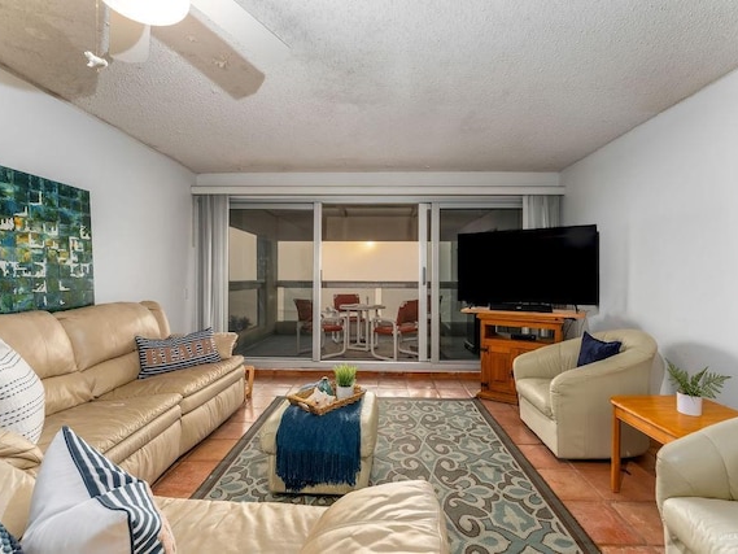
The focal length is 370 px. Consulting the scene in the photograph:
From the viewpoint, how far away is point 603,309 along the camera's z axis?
3500 mm

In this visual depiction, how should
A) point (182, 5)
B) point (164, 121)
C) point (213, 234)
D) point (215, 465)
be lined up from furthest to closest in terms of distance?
1. point (213, 234)
2. point (164, 121)
3. point (215, 465)
4. point (182, 5)

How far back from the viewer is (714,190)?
7.51 feet

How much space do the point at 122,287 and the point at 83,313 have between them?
76cm

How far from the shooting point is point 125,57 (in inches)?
71.7

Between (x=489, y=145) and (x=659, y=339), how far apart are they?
6.94 ft

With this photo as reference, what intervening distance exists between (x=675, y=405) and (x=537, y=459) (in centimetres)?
89

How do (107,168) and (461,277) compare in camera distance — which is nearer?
(107,168)

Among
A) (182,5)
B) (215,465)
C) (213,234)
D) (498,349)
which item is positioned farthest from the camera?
(213,234)

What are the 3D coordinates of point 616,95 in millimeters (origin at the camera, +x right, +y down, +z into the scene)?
(1670, -1223, 2487)

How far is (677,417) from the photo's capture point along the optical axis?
189 cm

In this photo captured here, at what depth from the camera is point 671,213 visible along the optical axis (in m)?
2.64

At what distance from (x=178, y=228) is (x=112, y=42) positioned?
269 cm

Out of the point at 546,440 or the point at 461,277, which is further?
the point at 461,277

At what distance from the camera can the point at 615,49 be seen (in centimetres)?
198

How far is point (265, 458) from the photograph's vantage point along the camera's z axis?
253 cm

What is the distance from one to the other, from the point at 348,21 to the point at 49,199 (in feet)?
7.62

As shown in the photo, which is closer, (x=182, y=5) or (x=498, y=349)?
(x=182, y=5)

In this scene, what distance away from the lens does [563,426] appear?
2439mm

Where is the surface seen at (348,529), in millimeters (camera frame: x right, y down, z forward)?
(-52, 647, 961)

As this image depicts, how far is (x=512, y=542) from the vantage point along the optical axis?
67.5 inches

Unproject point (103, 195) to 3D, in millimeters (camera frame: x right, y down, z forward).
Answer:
(-2176, -670, 3126)

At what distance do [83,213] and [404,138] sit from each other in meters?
2.61
